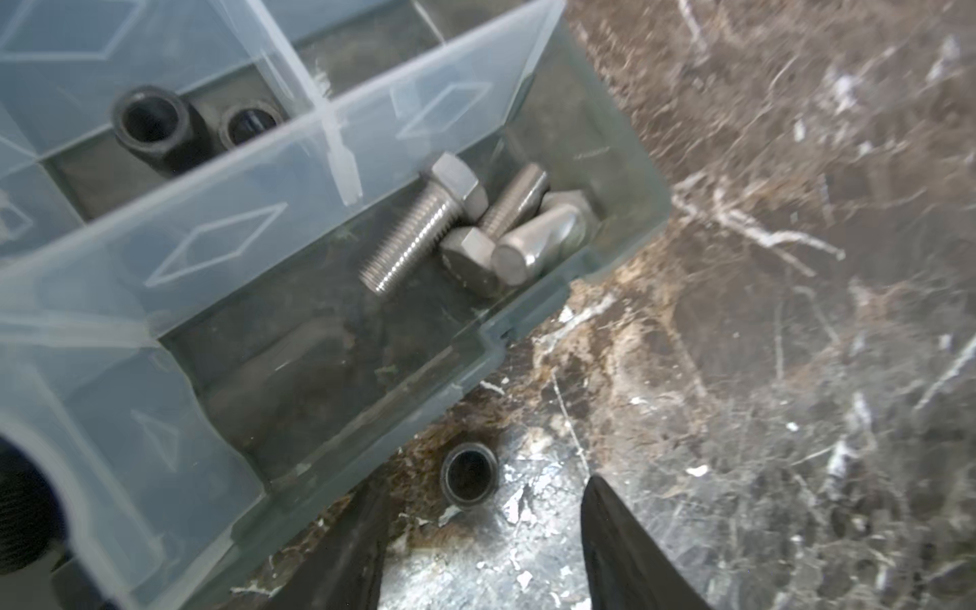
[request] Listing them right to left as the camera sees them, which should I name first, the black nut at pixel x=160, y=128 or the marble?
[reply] the marble
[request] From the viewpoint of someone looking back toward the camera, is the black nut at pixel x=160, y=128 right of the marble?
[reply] yes
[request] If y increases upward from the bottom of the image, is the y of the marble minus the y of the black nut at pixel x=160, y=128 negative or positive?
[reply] negative
